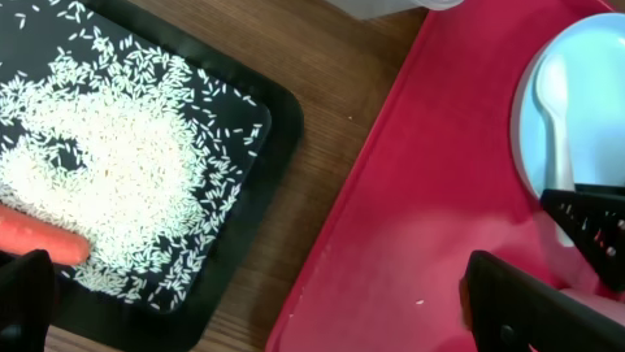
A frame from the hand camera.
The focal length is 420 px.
### Is the horizontal gap from the white spoon at (552, 82) to the left edge bigger than half the image width?
yes

### The white spoon at (552, 82) would linger in the frame longest under a pan in which direction, left or right?
right

